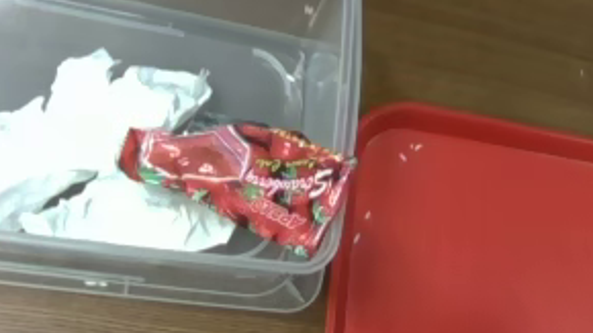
Is the crumpled white tissue @ (x=54, y=160) farther from the camera than the spot at pixel (x=438, y=240), or is it the other way around?
=> spot at pixel (x=438, y=240)
Camera-to-spot at pixel (x=39, y=52) range (centimeters)? Leave out the unit.
=> 44.0
What's the depth of the spot at pixel (x=412, y=39) in this frame (centimeters)? Leave out the unit.
=> 49.6
Report the depth value at the spot at pixel (x=199, y=207). (Unit: centimeters) Leave out the unit.
=> 39.8
Can you estimate how far the crumpled white tissue @ (x=54, y=160) is from the spot at pixel (x=412, y=39) (centimeters)? Leave out the unit.
=> 26.2
Given 20 cm, is the spot at pixel (x=127, y=92) nearer the camera than that? (Y/N)
=> N
What's the depth to the spot at pixel (x=409, y=211) (centimeters)? Leave out the unit.
=> 44.9
